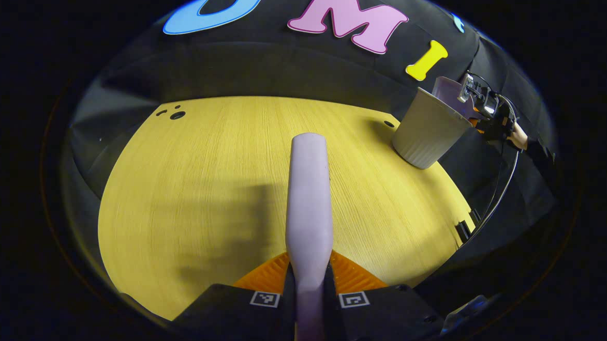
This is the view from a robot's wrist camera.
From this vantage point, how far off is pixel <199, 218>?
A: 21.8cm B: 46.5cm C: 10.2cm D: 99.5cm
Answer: A
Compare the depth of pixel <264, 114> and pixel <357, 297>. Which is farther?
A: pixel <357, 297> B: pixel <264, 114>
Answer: B
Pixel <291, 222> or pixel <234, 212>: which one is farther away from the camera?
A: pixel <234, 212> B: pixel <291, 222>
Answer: A
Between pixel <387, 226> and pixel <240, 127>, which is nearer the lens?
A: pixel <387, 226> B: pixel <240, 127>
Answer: A
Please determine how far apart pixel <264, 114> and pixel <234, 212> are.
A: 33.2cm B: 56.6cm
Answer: A
